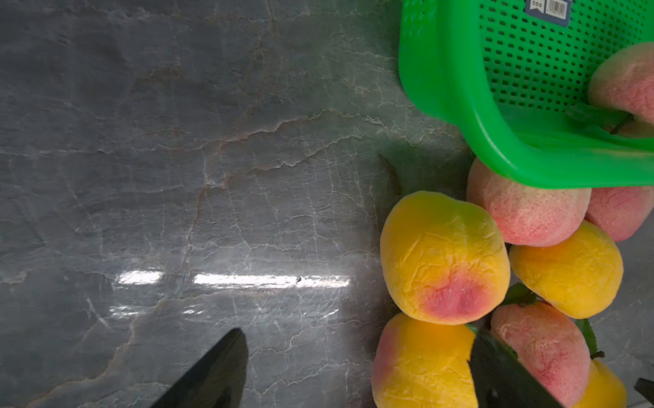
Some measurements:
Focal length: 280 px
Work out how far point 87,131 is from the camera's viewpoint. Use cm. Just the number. 14.3
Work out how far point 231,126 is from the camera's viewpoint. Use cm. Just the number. 16.1
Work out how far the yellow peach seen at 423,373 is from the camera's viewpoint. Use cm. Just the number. 17.0
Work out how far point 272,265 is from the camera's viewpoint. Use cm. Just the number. 18.6
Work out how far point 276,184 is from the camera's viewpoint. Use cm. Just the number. 17.5
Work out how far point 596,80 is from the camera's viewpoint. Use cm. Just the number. 22.1
